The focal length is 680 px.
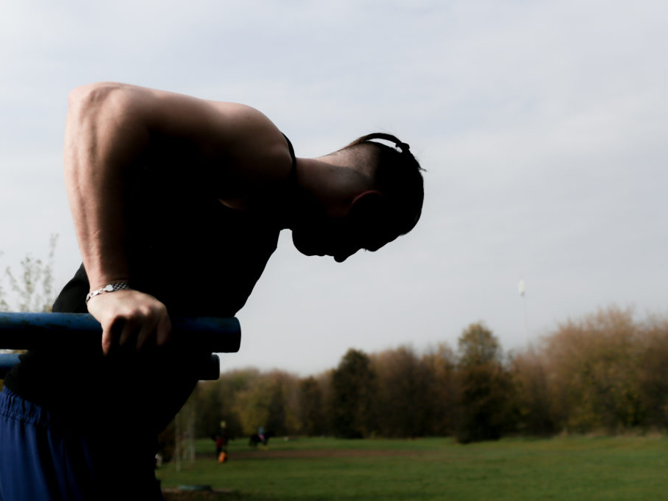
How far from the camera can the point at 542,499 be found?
16798mm

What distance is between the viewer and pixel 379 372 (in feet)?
217

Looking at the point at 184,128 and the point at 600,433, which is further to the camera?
the point at 600,433

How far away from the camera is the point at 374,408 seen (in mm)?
64859

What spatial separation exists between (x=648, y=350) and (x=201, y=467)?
90.8 ft

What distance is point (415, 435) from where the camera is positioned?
61.5 meters

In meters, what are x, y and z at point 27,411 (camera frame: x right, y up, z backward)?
(-0.61, -0.32, -1.33)

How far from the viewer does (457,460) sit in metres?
32.8

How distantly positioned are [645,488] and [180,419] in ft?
62.4

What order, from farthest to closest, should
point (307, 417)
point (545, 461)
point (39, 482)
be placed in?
1. point (307, 417)
2. point (545, 461)
3. point (39, 482)

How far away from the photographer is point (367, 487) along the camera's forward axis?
2023 cm

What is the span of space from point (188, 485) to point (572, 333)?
40.3m

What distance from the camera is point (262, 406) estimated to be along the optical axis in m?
77.3

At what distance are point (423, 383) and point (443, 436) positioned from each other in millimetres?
5629

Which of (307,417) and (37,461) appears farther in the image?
(307,417)

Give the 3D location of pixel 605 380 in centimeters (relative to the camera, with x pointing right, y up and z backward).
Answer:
(1819, -871, -4578)

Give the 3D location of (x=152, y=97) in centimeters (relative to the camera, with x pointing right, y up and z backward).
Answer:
(-30, 25, -110)

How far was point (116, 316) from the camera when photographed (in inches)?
35.4

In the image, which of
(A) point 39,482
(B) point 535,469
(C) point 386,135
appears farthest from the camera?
(B) point 535,469

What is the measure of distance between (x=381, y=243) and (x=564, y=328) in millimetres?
56444

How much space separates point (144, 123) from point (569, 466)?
2877 cm

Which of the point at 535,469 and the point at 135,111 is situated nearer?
the point at 135,111

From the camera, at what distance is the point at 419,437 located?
6148 centimetres
